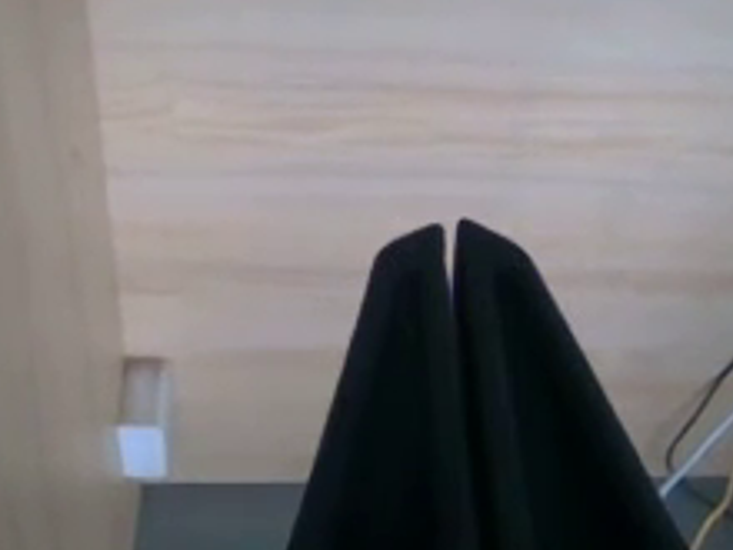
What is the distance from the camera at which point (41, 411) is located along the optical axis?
0.62 meters

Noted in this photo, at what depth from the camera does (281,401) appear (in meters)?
1.07

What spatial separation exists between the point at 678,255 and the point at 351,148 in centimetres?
31.6

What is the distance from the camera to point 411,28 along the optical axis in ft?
2.63

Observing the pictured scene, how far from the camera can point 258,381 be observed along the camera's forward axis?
104.3 cm

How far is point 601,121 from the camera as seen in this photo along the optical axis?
34.39 inches

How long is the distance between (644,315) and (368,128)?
1.129 ft

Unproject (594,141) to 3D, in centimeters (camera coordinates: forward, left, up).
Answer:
(88.7, -17.7, 10.2)

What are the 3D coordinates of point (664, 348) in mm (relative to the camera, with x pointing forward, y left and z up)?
(1068, -281, -73)

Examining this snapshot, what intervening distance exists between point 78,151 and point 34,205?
0.15 meters

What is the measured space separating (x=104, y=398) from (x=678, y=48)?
50.5 centimetres

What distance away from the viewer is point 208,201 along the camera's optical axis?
0.89 m

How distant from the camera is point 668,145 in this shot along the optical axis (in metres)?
0.90

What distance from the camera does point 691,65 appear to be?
84.6 centimetres

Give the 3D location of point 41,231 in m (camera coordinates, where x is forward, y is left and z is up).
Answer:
(0.608, 0.177, 0.021)

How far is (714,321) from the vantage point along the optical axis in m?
1.05
